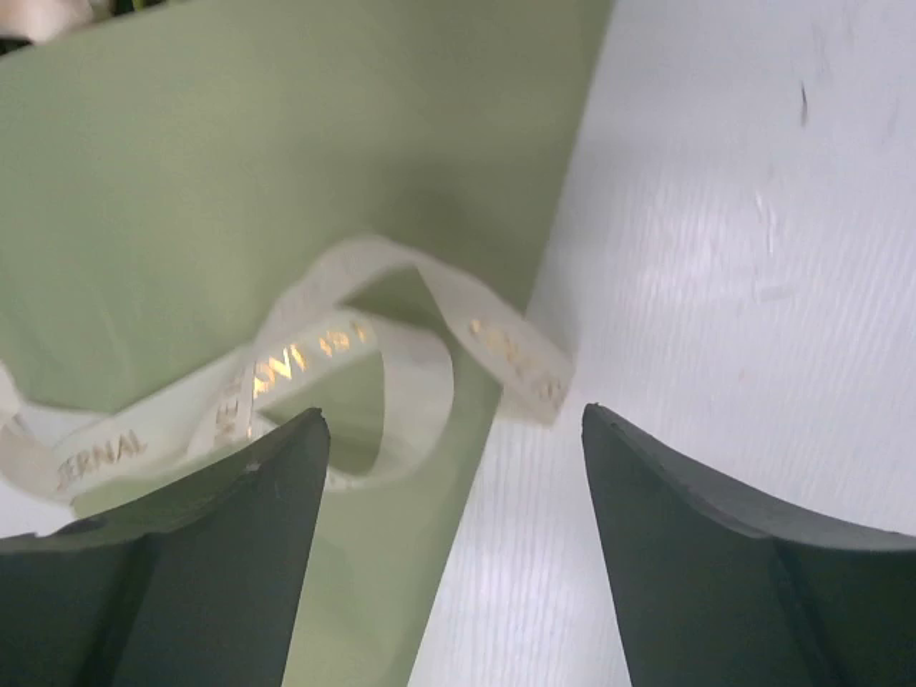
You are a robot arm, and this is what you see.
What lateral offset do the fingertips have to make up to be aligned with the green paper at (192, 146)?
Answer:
left 91 millimetres
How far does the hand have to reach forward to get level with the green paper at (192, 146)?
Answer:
95 millimetres
